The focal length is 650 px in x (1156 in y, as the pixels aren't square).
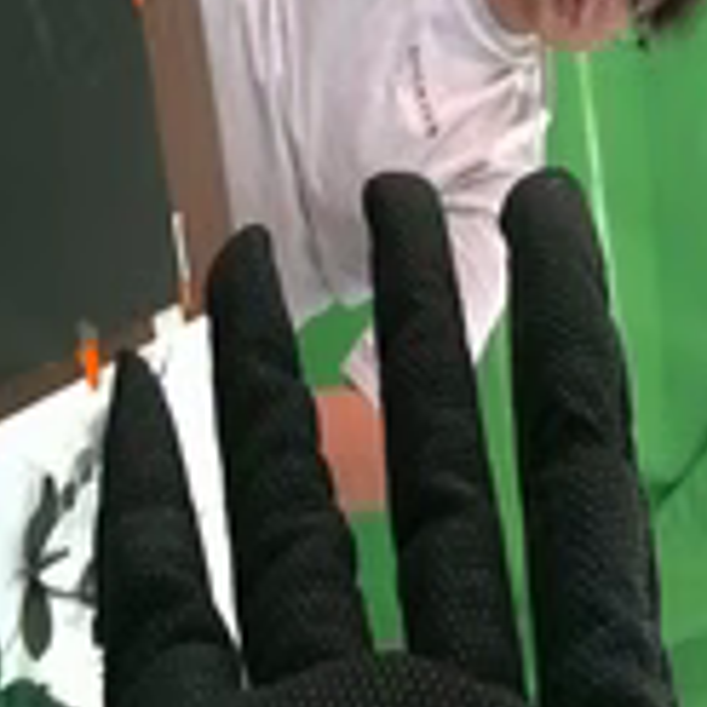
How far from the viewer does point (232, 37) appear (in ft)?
2.509

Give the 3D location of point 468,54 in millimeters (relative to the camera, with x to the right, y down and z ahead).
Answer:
(132, -193, 738)

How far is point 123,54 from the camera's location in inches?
14.52

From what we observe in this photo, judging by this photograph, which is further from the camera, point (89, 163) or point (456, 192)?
point (456, 192)

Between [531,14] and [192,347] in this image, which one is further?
[531,14]

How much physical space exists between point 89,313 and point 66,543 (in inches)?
2.56

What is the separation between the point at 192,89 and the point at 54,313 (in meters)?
0.233

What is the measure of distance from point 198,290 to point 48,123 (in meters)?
0.157

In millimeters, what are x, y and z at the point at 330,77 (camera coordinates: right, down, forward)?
(-26, -180, 756)

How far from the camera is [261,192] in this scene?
79.2cm

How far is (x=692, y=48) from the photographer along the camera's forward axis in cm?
138.9

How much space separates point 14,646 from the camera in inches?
8.88

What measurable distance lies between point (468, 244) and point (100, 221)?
515mm

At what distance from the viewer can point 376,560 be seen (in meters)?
1.471

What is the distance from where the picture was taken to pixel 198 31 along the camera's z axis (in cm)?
51.4

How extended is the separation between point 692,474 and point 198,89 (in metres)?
1.302

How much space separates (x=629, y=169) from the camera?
56.26 inches

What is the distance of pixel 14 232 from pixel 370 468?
51.3 centimetres

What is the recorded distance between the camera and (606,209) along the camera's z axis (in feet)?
4.732

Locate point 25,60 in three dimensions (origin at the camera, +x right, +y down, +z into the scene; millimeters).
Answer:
(-134, -68, 274)

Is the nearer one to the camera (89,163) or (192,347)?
(89,163)

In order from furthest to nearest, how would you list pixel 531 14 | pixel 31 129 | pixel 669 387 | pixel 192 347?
pixel 669 387
pixel 531 14
pixel 192 347
pixel 31 129

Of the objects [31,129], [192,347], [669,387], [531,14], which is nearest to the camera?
[31,129]
